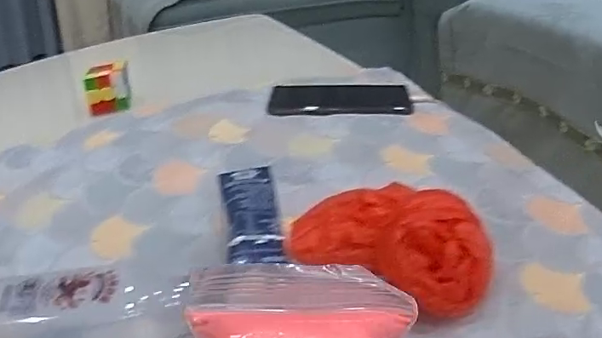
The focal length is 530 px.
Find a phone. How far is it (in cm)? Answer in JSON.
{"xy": [286, 99], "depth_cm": 59.5}
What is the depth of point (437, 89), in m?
1.377
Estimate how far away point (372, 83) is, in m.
0.653
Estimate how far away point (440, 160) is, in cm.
47.9
